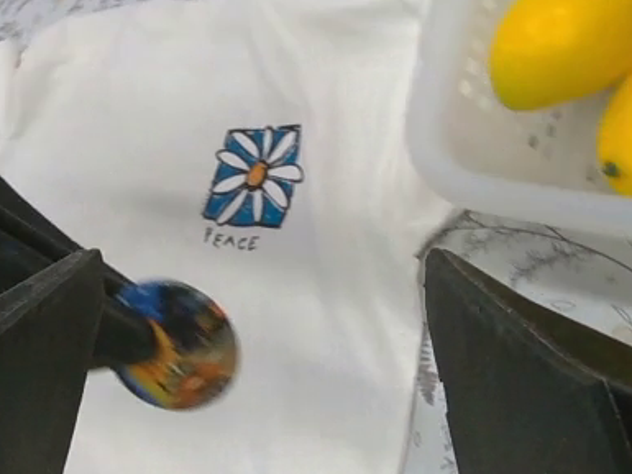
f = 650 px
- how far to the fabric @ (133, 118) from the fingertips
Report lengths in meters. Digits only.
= 0.411
